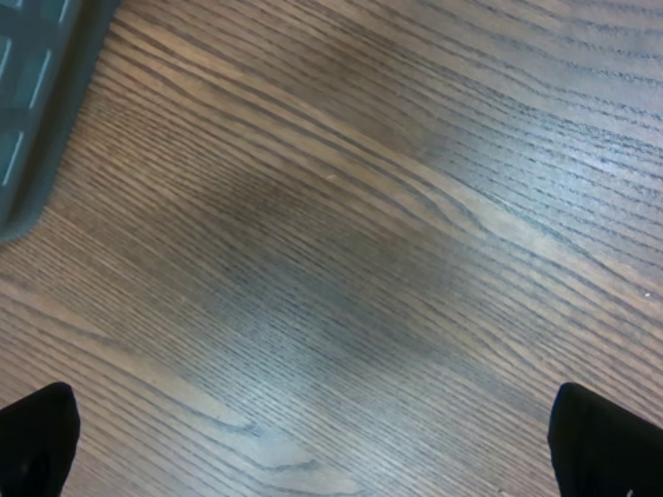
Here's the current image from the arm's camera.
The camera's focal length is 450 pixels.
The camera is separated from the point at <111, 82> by 22 centimetres.
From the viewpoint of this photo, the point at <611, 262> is 20 centimetres away.
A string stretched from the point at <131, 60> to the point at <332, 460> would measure 23 centimetres.
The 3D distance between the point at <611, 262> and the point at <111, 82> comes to 25 centimetres.
